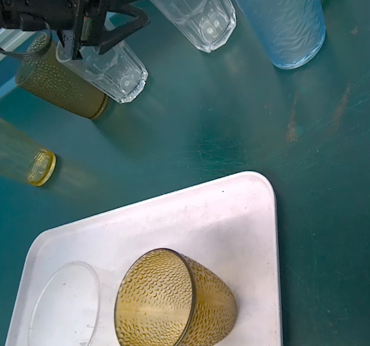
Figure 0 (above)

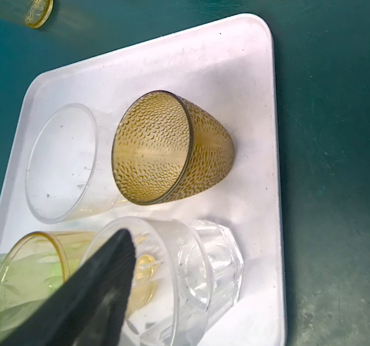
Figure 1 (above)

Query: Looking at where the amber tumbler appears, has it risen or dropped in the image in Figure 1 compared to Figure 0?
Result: Risen
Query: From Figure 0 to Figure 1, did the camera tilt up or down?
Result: Down
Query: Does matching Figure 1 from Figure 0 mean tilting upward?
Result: No
